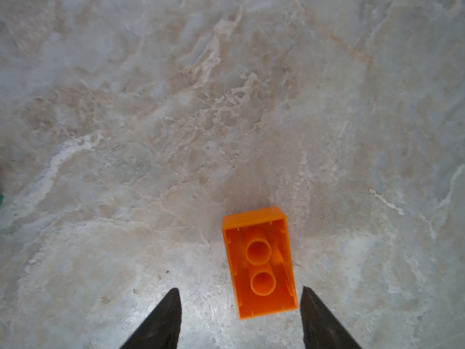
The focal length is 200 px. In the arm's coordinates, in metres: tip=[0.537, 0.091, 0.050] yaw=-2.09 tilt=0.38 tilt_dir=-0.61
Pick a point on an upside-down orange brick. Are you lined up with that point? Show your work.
Upside-down orange brick: pixel (259, 263)
Spot straight below the gripper: (238, 285)
Gap right in the image ≈ 0.011 m
Gap up in the image ≈ 0.012 m
Image right, in the arm's axes = (cos(yaw), sin(yaw)) = (cos(-2.09), sin(-2.09)) = (-0.496, -0.868)
Image up, in the arm's axes = (-sin(yaw), cos(yaw)) = (0.868, -0.496)
Move = gap right × image right + gap up × image up = 0.011 × (-0.496, -0.868) + 0.012 × (0.868, -0.496) = (0.005, -0.015) m
Target = tip + move = (0.537, 0.091) + (0.005, -0.015) = (0.542, 0.076) m
Distance to move = √(0.005² + (-0.015)²) = 0.016 m
Lined up (within 0.02 m)? 0.016 < 0.02, so yes
